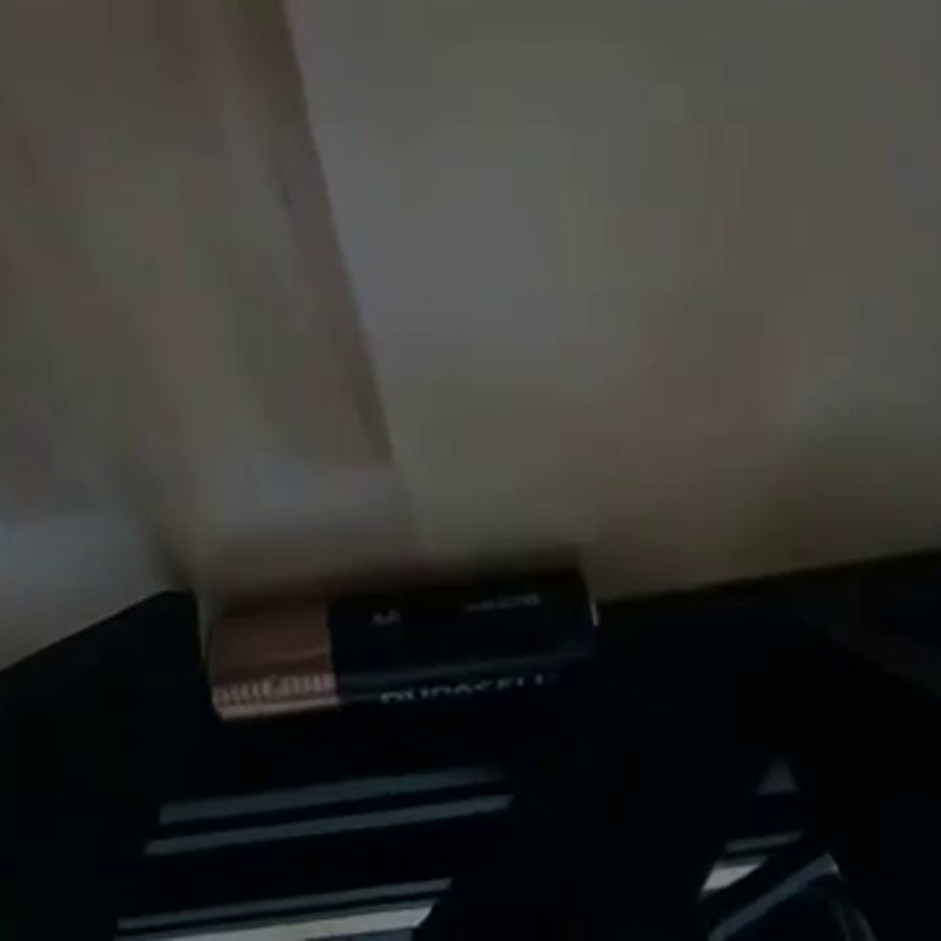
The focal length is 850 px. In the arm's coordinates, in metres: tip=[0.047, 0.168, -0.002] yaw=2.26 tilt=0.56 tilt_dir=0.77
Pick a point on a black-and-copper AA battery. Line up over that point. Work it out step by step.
Black-and-copper AA battery: at (479, 639)
Spot straight below the gripper: (477, 620)
Gap right in the image ≈ -0.001 m
Gap up in the image ≈ 0.006 m (measured parallel to the ground, though from here the point appears below the landing spot)
Image right, in the arm's axes = (cos(yaw), sin(yaw)) = (cos(2.26), sin(2.26)) = (-0.636, 0.772)
Image up, in the arm's axes = (-sin(yaw), cos(yaw)) = (-0.772, -0.636)
Move = gap right * image right + gap up * image up = -0.001 * (-0.636, 0.772) + 0.006 * (-0.772, -0.636) = (-0.004, -0.005) m
Target = tip + move = (0.047, 0.168) + (-0.004, -0.005) = (0.043, 0.163) m
Length of the move = sqrt((-0.004)^2 + (-0.005)^2) = 0.006 m
Lined up to begin with (within 0.02 m)? 0.006 < 0.02, so yes
